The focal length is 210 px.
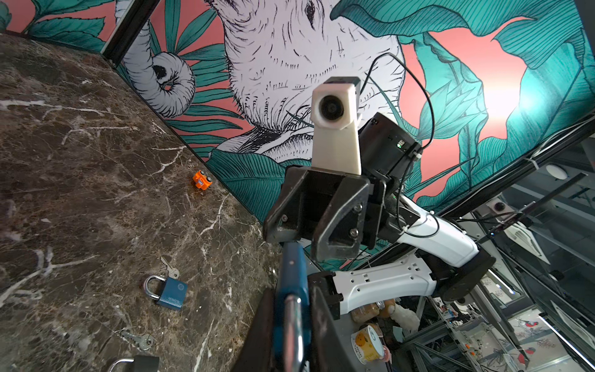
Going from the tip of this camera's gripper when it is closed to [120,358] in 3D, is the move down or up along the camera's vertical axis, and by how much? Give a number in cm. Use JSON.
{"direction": "down", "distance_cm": 14.4}

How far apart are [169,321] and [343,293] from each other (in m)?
0.296

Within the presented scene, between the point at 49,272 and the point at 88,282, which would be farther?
the point at 88,282

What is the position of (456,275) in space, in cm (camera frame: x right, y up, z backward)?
(29.4, -16.0, -37.2)

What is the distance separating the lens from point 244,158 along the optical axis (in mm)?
682

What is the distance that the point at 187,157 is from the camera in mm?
570

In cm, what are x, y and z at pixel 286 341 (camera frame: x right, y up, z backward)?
(-0.1, -4.6, -6.3)

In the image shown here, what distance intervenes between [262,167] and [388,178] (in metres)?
0.486

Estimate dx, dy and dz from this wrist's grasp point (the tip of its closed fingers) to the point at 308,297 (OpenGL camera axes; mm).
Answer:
(8, 7, 11)

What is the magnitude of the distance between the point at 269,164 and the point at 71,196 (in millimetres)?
459

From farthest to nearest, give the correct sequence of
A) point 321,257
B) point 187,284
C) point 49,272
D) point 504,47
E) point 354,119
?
point 504,47, point 187,284, point 49,272, point 354,119, point 321,257

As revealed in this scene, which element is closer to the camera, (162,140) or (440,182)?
(162,140)

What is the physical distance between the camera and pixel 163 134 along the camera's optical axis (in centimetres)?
54.7

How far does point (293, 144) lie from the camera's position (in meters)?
0.655

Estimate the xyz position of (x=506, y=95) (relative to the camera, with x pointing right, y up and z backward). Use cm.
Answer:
(58.2, 21.1, -56.3)

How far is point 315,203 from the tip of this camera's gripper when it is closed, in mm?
117

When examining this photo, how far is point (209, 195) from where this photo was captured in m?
0.544

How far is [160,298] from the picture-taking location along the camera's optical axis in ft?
0.988

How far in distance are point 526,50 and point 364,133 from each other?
0.620 meters

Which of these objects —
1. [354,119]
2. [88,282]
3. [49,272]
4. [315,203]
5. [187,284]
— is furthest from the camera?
[187,284]

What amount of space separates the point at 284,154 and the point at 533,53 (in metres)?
0.689

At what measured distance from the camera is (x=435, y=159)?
634 millimetres

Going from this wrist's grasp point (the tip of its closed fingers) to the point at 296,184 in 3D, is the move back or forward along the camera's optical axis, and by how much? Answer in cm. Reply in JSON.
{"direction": "forward", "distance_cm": 8.3}

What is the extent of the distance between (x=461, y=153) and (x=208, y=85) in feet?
2.557

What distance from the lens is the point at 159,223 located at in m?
0.386

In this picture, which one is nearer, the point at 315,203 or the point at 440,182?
the point at 315,203

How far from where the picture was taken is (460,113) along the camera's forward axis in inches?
23.05
